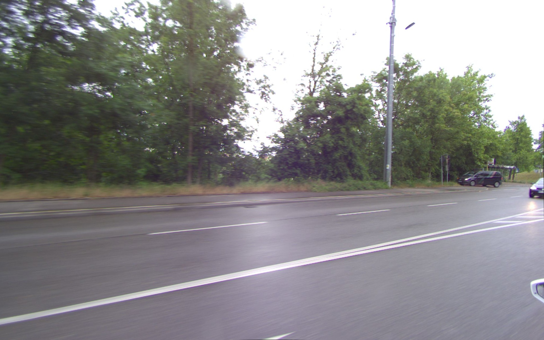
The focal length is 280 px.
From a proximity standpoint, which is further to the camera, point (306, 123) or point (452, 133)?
point (452, 133)

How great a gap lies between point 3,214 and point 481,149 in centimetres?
4886

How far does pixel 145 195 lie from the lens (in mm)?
11835

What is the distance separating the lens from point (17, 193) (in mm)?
9902

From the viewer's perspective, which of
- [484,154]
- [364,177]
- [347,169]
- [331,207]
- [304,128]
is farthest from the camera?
[484,154]

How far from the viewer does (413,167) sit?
91.4ft

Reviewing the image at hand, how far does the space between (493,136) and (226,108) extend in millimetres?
41057

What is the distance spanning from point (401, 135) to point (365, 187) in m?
7.44

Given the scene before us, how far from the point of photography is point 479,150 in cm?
3893

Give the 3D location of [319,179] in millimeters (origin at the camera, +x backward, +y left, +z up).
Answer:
(-18441, -2985, -482)

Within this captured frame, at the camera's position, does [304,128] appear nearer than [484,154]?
Yes

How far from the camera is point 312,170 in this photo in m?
20.1

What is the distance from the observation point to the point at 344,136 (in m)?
19.2

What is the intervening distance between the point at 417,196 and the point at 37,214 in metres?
16.6

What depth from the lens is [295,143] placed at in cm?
1801

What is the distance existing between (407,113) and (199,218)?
20097 mm

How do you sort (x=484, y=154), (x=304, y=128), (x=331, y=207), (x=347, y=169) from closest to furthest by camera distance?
1. (x=331, y=207)
2. (x=304, y=128)
3. (x=347, y=169)
4. (x=484, y=154)

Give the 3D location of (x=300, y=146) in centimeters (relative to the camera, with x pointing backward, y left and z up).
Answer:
(-1768, -167, 158)

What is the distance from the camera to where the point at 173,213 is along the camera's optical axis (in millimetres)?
8675

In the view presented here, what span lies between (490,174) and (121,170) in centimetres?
3935

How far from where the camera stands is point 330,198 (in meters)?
13.7

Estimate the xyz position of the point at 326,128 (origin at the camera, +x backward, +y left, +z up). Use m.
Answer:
(-19.21, -3.60, 2.87)

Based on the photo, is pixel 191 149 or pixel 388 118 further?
pixel 388 118
